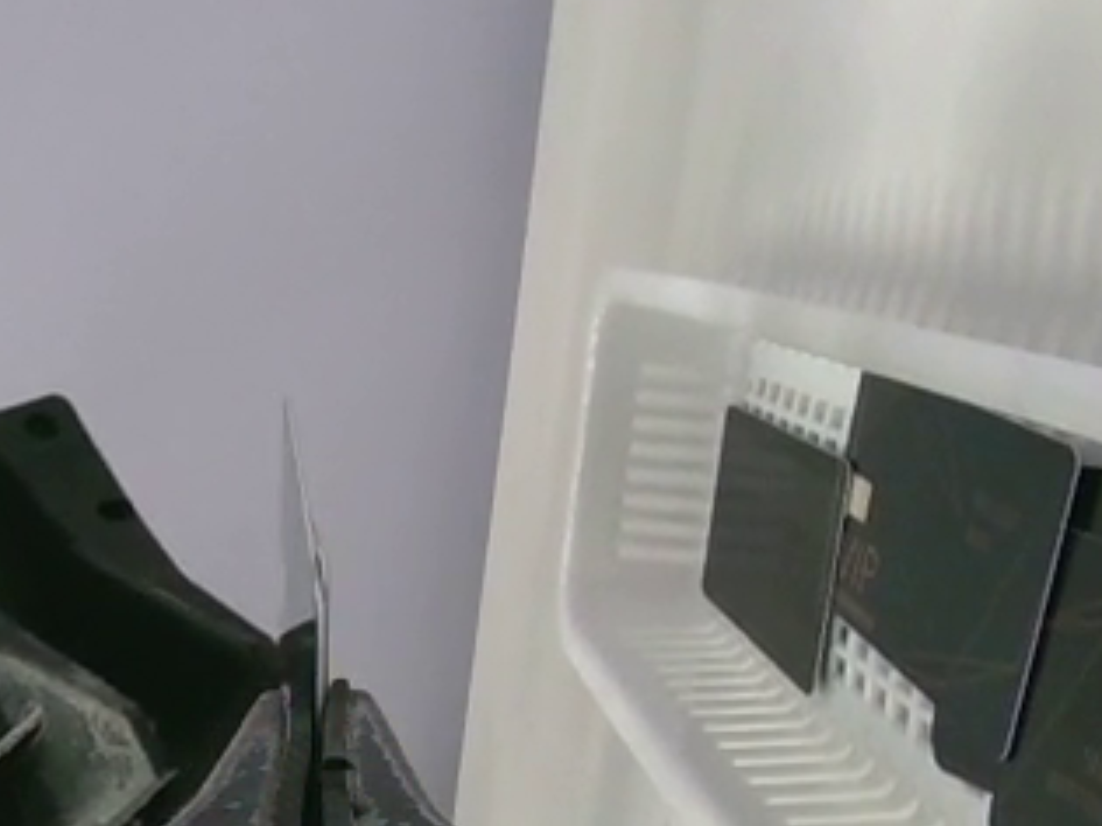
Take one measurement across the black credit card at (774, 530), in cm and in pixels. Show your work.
Physical span ≈ 5.2 cm
Opposite edges: (758, 645), (788, 434)
Span in pixels = √((788 − 758)² + (645 − 434)²) = 213 px
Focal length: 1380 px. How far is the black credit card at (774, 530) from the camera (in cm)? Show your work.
Depth = focal length × physical span ÷ span in pixels = 1380 × 5.2 ÷ 213 = 33.7 cm
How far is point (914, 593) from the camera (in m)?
0.261
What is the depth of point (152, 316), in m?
0.713
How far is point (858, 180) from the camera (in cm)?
31.2
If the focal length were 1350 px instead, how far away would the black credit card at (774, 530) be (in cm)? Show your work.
Depth = focal length × physical span ÷ span in pixels = 1350 × 5.2 ÷ 213 = 33.0 cm
